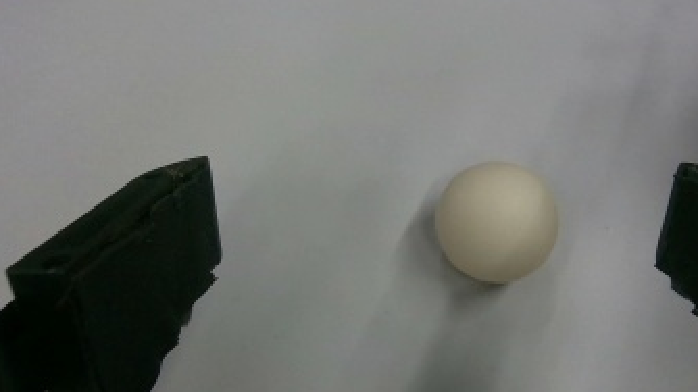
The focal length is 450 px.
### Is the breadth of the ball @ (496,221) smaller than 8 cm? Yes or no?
Yes

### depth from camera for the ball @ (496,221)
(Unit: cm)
13.3 cm

